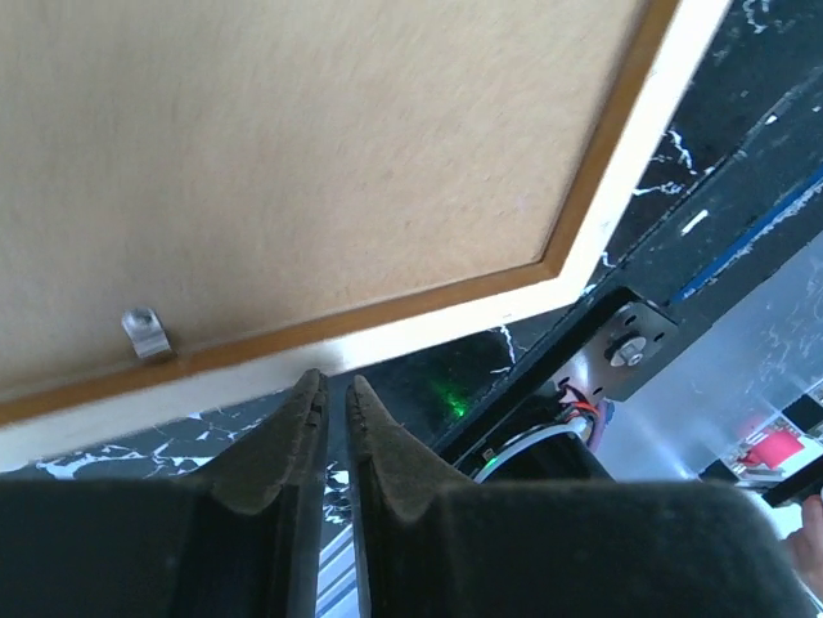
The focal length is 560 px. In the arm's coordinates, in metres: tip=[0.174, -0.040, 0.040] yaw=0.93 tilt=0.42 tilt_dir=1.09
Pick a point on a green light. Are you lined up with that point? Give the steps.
Green light: pixel (452, 402)
Spot straight below the gripper: (314, 343)
Offset right in the image ≈ 0.065 m
Offset up in the image ≈ -0.081 m
Image right, in the arm's axes = (cos(yaw), sin(yaw)) = (cos(0.93), sin(0.93)) = (0.598, 0.802)
Image up, in the arm's axes = (-sin(yaw), cos(yaw)) = (-0.802, 0.598)
Move = offset right × image right + offset up × image up = 0.065 × (0.598, 0.802) + (-0.081) × (-0.802, 0.598) = (0.104, 0.004) m
Goal = tip + move = (0.174, -0.040) + (0.104, 0.004) = (0.278, -0.036) m
Length of the move = √(0.104² + 0.004²) = 0.104 m
Lined up (within 0.02 m)? 0.104 ≥ 0.02, so no
